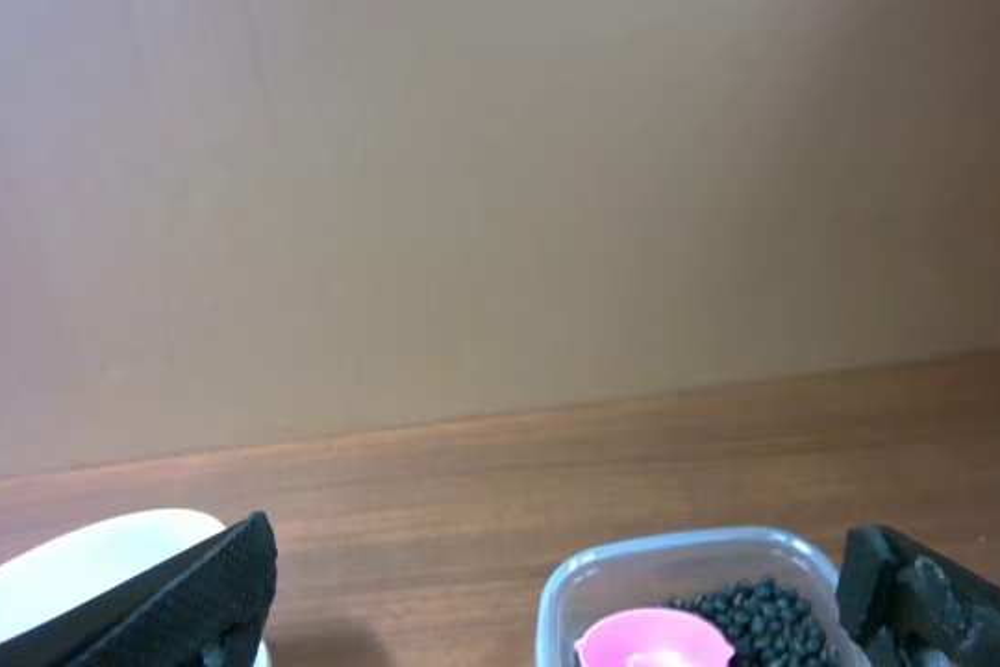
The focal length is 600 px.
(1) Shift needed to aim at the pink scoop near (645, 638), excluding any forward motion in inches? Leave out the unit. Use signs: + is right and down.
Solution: [+1.6, +8.5]
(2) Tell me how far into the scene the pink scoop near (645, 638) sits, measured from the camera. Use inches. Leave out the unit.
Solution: 12.8
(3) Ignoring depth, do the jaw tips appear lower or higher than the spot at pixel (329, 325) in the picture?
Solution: lower
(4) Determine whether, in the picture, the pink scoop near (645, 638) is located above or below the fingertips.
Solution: below
